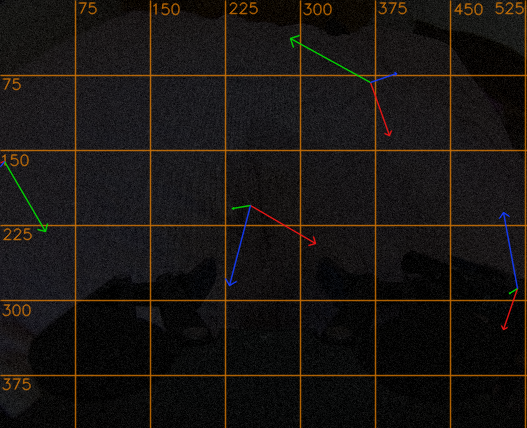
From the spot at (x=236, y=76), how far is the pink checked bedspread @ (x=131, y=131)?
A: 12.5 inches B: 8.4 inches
A
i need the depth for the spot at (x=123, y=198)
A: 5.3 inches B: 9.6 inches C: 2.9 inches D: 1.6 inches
B
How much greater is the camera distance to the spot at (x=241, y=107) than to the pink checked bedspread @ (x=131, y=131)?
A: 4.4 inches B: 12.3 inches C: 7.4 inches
A
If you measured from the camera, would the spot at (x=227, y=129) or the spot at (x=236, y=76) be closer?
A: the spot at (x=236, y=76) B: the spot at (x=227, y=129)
B
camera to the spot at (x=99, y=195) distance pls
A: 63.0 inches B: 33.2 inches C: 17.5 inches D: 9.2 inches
D
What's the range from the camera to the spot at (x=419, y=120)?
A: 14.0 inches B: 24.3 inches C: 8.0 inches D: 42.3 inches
B
